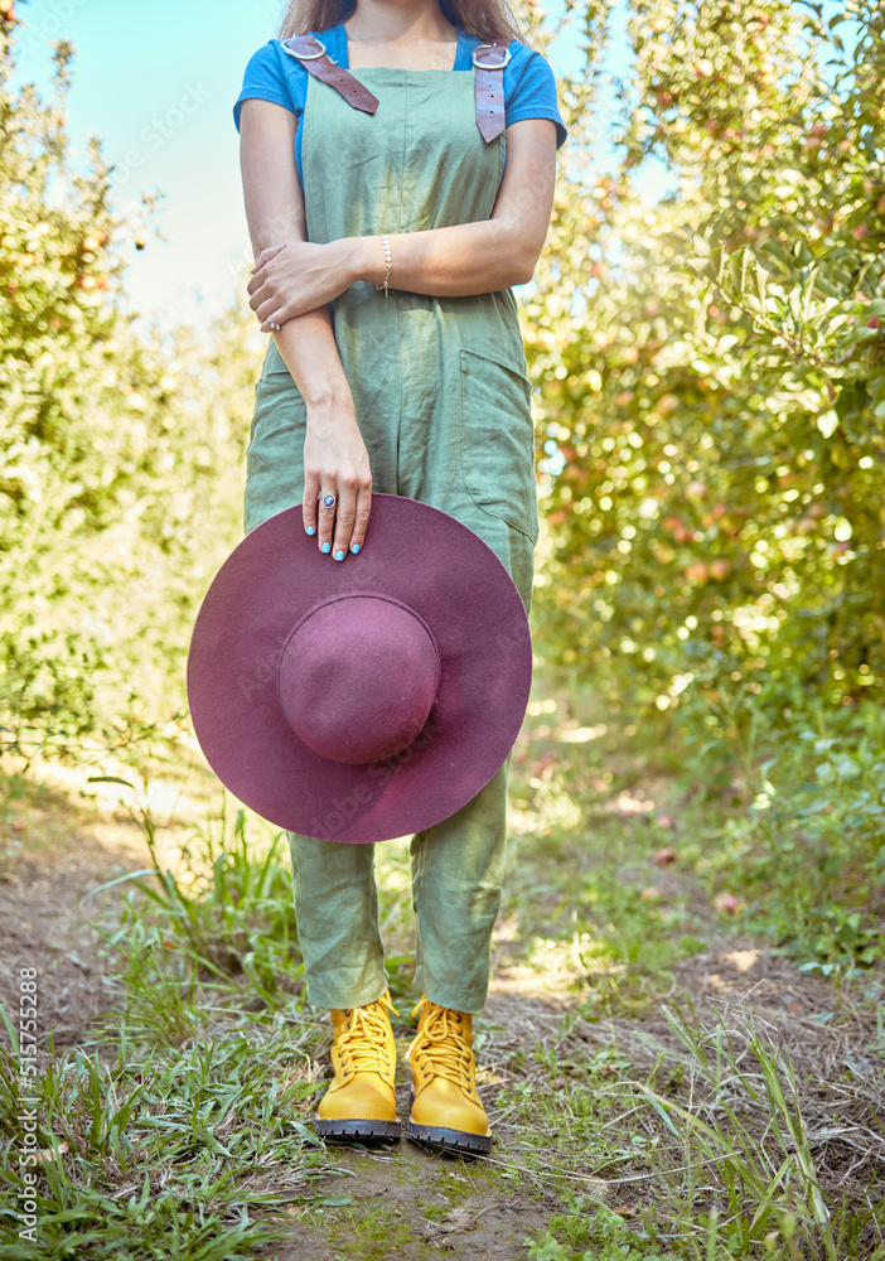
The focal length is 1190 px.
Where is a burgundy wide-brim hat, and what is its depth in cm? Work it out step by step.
Position in the image: (359, 674)
Opposite edges: (201, 747), (518, 598)
Size in pixels = √((518 − 201)² + (747 − 598)²) = 350 px
True size ≈ 42.5 cm
Distance from the camera = focal length × true size ÷ size in pixels = 1190 × 42.5 ÷ 350 = 144.5 cm
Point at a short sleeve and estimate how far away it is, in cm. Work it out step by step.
Position in the image: (532, 90)
Opposite edges: (513, 44), (557, 148)
Size in pixels = √((557 − 513)² + (148 − 44)²) = 113 px
True size ≈ 14.3 cm
Distance from the camera = focal length × true size ÷ size in pixels = 1190 × 14.3 ÷ 113 = 150.6 cm
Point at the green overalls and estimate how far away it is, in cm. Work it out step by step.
Position in the image: (416, 453)
Opposite edges: (410, 75), (435, 1001)
Size in pixels = √((435 − 410)² + (1001 − 75)²) = 926 px
True size ≈ 115.5 cm
Distance from the camera = focal length × true size ÷ size in pixels = 1190 × 115.5 ÷ 926 = 148.4 cm
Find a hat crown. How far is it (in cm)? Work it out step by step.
Position in the image: (358, 677)
Opposite edges: (333, 761), (382, 595)
Size in pixels = √((382 − 333)² + (761 − 595)²) = 173 px
True size ≈ 19.8 cm
Distance from the camera = focal length × true size ÷ size in pixels = 1190 × 19.8 ÷ 173 = 136.2 cm
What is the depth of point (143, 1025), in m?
1.648
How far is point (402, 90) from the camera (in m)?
1.482
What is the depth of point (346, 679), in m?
1.354
